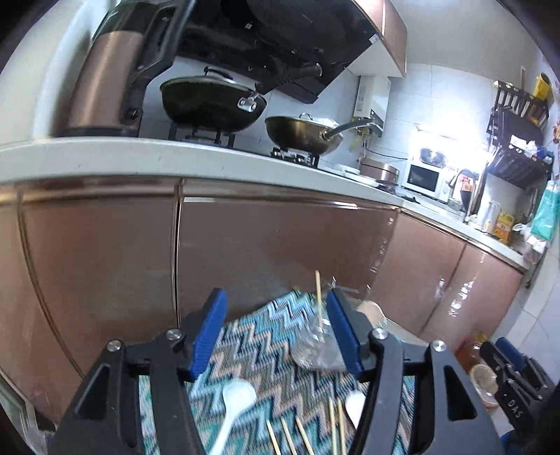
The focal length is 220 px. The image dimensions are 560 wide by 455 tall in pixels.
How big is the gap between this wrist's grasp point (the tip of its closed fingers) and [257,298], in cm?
39.5

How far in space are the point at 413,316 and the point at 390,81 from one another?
6.412 feet

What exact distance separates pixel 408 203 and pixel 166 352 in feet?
4.18

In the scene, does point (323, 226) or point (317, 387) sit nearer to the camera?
point (317, 387)

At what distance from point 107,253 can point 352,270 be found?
33.78 inches

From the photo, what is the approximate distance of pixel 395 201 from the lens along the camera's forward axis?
95.3 cm

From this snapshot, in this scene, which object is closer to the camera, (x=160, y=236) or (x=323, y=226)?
(x=160, y=236)

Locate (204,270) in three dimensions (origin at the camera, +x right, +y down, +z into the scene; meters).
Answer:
(-0.130, 0.062, 0.368)

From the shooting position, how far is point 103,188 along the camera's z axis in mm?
203

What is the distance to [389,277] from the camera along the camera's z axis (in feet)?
3.79

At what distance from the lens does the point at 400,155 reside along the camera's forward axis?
4.867 ft

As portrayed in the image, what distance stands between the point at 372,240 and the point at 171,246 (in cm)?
85.2

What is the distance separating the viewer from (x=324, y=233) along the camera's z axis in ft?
1.95

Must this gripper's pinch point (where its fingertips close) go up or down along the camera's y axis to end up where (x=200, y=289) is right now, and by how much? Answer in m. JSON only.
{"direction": "down", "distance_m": 0.068}

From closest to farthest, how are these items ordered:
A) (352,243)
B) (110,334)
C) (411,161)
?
(110,334)
(352,243)
(411,161)

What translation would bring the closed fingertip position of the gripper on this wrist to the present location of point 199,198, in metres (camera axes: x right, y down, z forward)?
(-0.118, -0.091, 0.180)

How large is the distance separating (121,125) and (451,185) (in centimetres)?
158.3

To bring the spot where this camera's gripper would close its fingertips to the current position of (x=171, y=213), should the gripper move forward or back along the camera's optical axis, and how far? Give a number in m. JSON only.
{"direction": "forward", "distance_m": 0.157}

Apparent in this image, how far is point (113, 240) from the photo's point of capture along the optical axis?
0.24 m

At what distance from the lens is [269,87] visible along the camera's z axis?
0.41m

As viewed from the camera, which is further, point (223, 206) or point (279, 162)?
point (279, 162)

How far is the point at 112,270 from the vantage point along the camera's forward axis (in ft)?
0.81

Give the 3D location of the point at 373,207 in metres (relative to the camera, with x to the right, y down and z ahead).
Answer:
(0.375, -0.112, 0.776)

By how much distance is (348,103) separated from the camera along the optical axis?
1.30m

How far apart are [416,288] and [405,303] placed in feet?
0.39

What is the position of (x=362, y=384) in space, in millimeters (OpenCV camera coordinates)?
(168, 293, 324)

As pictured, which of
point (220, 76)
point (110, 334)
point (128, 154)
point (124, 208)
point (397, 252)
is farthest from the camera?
point (397, 252)
